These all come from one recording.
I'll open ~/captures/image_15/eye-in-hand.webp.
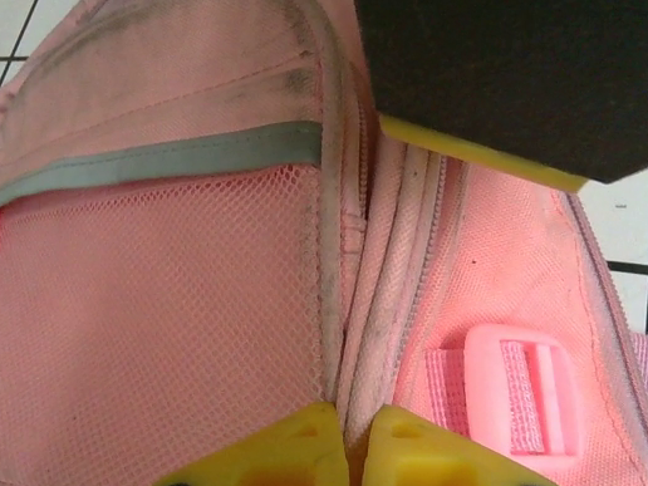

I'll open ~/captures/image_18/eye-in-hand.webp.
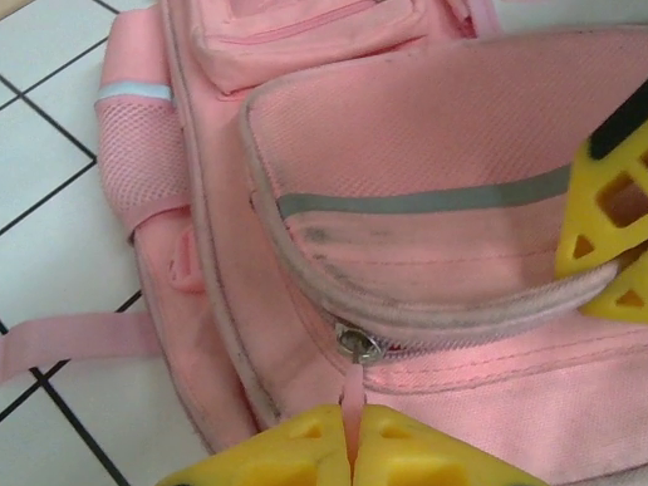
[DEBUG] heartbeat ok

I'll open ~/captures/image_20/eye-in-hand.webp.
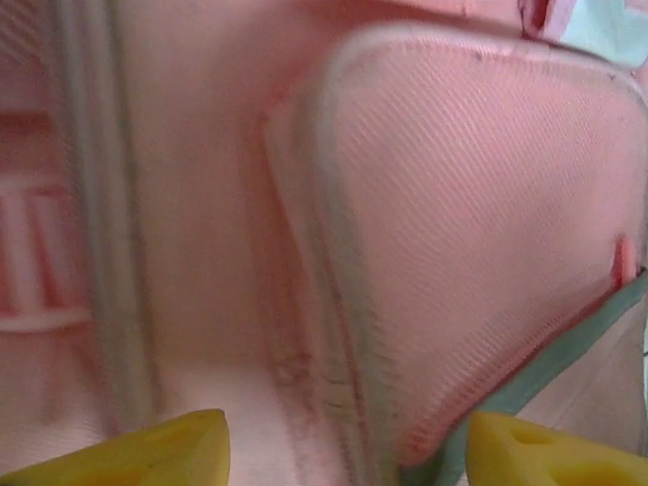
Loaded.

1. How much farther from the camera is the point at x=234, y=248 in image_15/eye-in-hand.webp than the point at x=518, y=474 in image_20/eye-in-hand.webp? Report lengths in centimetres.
5.6 cm
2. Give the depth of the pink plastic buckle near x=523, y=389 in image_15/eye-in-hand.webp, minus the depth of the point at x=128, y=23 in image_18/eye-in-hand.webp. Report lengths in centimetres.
-18.0 cm
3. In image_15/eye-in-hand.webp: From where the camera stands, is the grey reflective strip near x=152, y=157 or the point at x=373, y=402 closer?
the point at x=373, y=402
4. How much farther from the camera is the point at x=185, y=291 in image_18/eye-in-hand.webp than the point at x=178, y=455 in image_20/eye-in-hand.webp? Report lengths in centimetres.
14.3 cm
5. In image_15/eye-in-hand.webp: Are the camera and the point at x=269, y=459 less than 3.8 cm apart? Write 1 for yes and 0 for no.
0
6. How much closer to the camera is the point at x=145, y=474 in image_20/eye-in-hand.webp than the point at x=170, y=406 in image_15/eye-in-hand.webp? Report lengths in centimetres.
6.1 cm
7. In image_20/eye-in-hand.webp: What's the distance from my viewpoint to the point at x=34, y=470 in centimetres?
6.9 cm
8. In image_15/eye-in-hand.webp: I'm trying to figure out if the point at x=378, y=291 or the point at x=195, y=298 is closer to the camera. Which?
the point at x=378, y=291
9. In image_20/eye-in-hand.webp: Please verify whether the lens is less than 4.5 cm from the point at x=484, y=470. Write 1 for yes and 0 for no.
0
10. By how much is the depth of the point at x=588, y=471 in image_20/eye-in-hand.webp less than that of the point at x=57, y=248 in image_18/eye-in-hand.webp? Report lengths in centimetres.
21.5 cm
